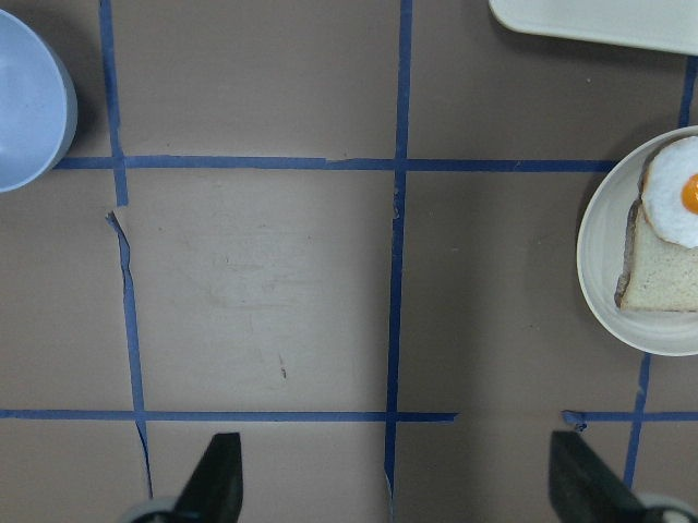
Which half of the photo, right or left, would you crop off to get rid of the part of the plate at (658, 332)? right
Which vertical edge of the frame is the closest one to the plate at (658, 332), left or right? right
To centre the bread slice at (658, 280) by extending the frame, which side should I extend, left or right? right
